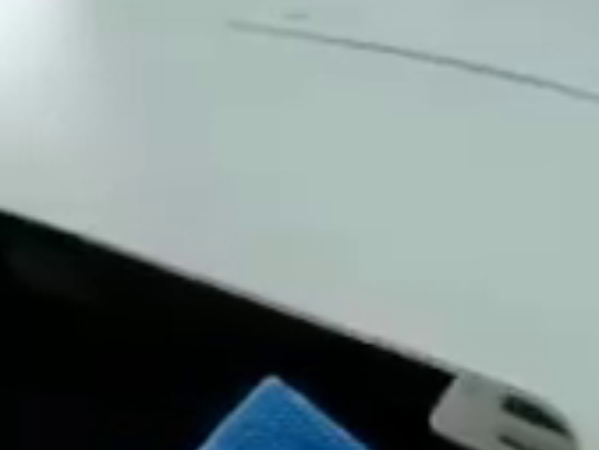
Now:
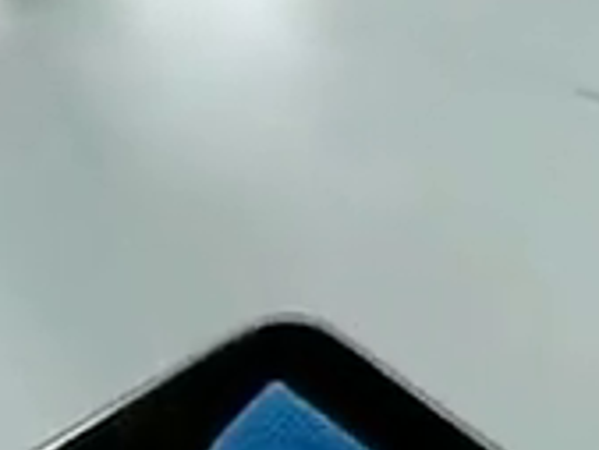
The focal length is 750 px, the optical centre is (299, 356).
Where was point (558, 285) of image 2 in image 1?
[183, 154]
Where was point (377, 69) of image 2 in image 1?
[63, 50]
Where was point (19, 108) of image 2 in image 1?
out of view
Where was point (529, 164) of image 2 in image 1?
[173, 85]
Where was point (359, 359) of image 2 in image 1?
[27, 225]
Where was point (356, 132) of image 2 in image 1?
[41, 96]
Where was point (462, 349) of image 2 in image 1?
[106, 206]
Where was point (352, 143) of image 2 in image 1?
[37, 104]
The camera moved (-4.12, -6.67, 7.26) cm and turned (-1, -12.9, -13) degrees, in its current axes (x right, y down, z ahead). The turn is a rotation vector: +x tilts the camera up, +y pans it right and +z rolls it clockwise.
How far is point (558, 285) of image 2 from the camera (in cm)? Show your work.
Match in image 1: (183, 154)
Lens distortion: too large to triangulate
Depth by eye ~ 22.3 cm
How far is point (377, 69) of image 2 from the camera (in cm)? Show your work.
Match in image 1: (63, 50)
Lens distortion: too large to triangulate
Depth by eye ~ 34.9 cm
